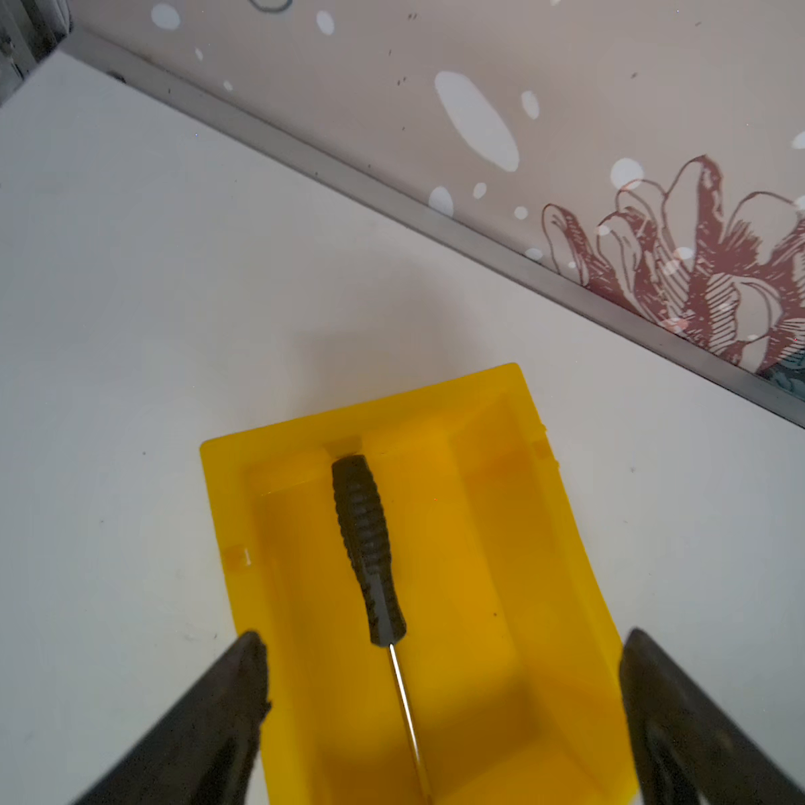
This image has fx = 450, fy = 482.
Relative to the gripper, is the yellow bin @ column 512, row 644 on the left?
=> No.
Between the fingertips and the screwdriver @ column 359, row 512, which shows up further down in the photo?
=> The fingertips are further down in the photo.
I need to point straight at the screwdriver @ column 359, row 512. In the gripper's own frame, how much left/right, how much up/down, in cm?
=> You'd move 3.1 cm left and 3.5 cm down.
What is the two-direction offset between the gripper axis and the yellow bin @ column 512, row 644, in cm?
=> Go 3.8 cm right and 11.7 cm down.
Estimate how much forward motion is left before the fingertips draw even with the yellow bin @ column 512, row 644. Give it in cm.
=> It's 8.6 cm.
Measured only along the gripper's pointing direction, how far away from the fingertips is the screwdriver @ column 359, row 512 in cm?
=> 8.3 cm or so.
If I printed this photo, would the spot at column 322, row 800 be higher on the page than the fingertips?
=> No.
